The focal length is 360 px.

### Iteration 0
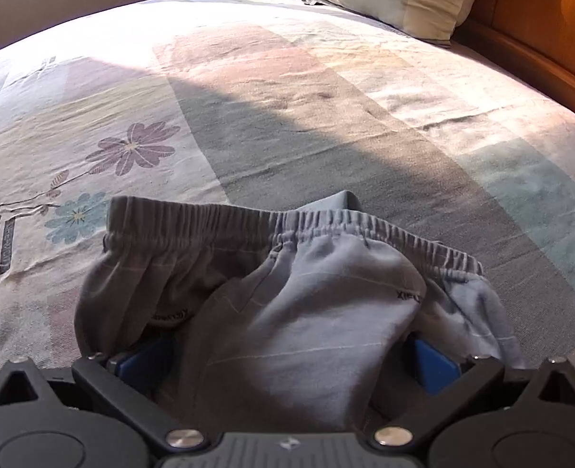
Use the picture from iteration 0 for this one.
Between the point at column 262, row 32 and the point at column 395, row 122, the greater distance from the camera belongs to the point at column 262, row 32.
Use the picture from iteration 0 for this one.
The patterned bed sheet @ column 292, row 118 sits 15.7 inches from the camera.

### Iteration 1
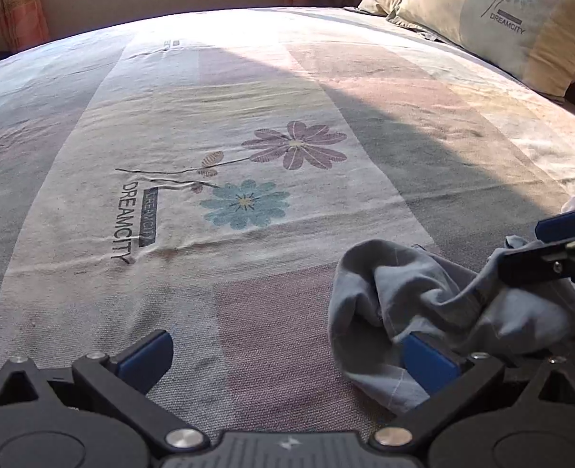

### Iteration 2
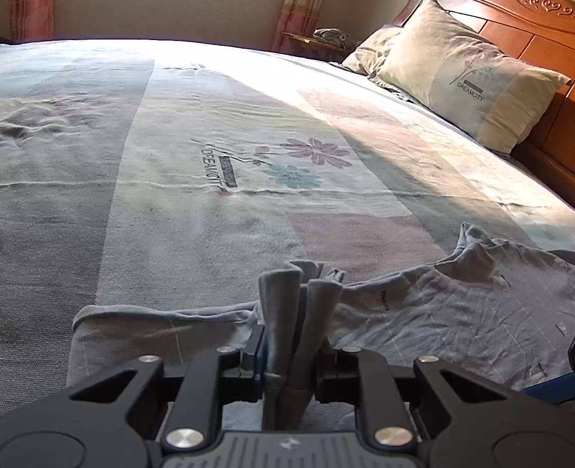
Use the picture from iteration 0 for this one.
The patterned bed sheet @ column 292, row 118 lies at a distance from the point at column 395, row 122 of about 5.0 inches.
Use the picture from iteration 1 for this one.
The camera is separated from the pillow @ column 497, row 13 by 25.3 inches.
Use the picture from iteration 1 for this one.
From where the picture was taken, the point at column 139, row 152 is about 13.7 inches away.
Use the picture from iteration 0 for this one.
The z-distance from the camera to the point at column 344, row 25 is 28.6 inches.
